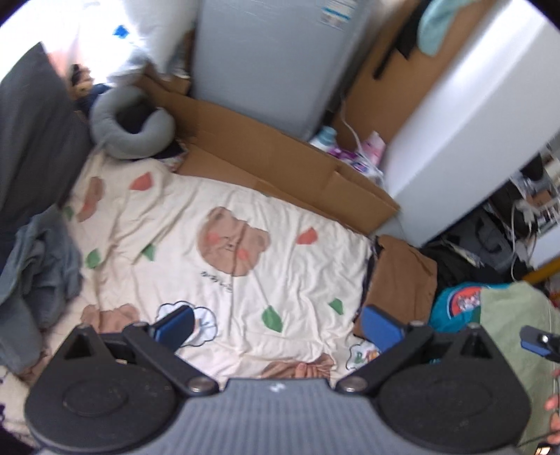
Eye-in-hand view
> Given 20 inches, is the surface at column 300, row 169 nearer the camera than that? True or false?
False
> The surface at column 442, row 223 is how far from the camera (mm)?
760 millimeters
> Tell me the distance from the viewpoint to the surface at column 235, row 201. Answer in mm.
824 millimeters
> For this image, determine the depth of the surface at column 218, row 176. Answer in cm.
88.2 centimeters
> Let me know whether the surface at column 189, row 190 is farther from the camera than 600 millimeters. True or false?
True
